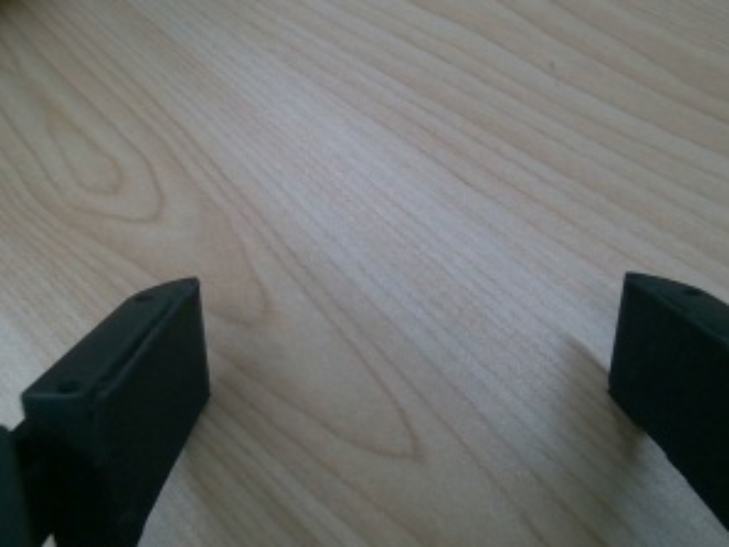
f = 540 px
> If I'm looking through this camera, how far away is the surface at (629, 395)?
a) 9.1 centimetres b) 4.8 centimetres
a
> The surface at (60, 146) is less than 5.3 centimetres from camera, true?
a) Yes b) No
b
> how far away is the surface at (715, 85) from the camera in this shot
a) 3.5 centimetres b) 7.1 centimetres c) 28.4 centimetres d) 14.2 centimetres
d
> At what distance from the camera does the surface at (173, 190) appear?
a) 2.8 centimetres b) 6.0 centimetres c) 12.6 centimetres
c
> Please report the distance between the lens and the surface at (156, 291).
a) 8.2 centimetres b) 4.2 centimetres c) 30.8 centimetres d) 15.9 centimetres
a
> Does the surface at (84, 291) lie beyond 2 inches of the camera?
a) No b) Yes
b
